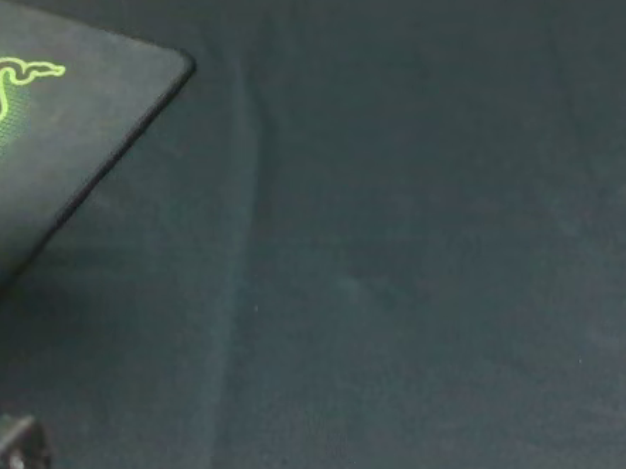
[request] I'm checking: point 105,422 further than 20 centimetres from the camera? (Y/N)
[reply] Y
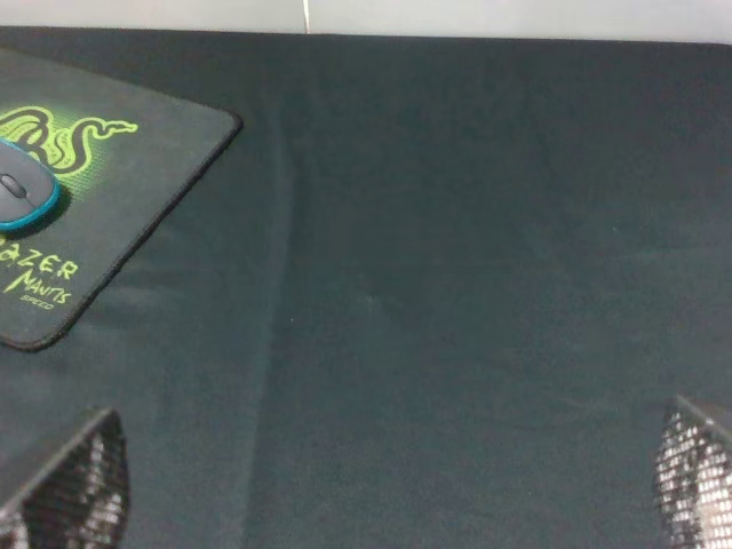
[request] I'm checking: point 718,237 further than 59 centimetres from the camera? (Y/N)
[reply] N
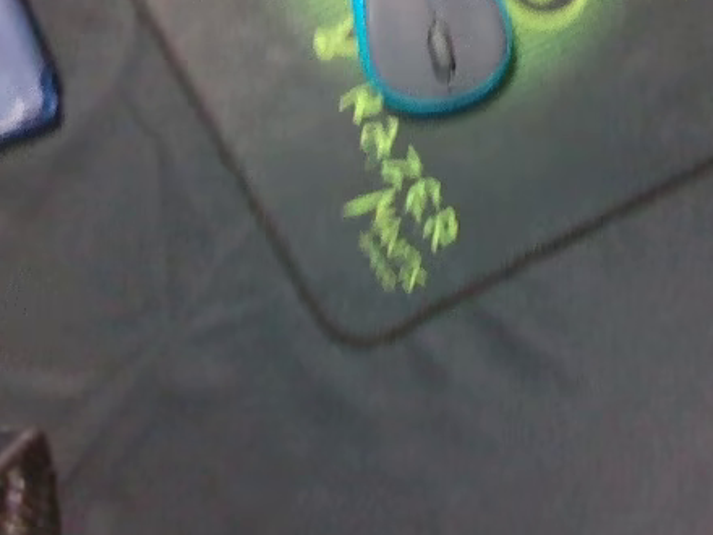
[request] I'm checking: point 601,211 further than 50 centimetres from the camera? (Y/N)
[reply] N
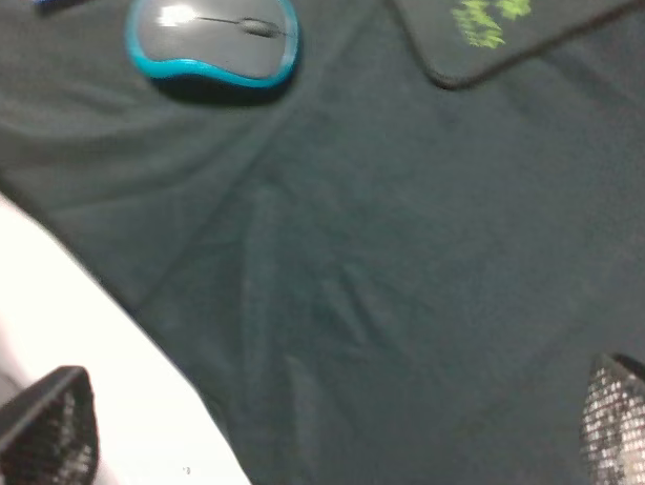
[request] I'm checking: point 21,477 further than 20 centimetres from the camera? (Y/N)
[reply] N
